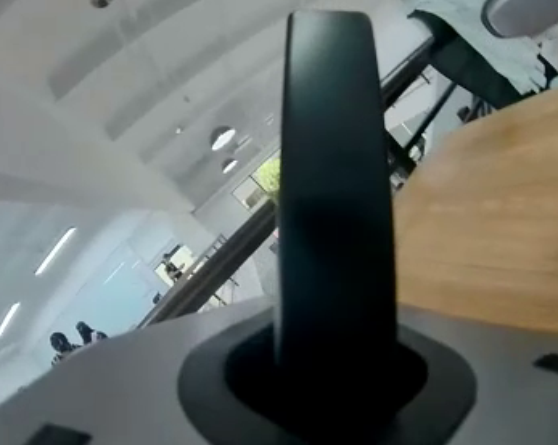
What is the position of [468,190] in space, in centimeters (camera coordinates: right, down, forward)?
(39.9, -5.2, 42.0)

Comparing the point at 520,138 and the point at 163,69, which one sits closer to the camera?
the point at 520,138

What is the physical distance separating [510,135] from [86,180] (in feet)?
10.115

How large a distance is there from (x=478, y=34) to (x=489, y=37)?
4.4 centimetres

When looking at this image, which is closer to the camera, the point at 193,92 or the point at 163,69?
the point at 163,69

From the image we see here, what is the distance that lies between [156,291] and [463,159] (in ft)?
16.575

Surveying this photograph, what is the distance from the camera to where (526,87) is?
1.558ft

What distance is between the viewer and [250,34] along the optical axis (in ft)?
12.334

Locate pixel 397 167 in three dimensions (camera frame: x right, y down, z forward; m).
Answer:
(0.439, -0.191, 0.810)

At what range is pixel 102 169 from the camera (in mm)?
2651

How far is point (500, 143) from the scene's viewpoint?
1.295 feet

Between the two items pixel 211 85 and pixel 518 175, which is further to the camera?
pixel 211 85

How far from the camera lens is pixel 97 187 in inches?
94.12

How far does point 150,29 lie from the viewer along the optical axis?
2388 mm

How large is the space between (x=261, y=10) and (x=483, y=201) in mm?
4821

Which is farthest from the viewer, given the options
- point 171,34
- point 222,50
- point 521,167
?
point 222,50

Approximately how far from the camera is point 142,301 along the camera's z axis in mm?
4326

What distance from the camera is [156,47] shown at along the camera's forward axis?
273.7 centimetres

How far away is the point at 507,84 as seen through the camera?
0.506 metres

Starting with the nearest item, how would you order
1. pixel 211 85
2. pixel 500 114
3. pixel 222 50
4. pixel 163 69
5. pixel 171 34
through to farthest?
pixel 500 114, pixel 171 34, pixel 163 69, pixel 222 50, pixel 211 85

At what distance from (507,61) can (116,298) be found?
223.52 inches

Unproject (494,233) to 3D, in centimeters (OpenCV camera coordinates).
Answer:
(34.0, 3.5, 30.6)

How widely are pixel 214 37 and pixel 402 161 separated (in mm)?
4095
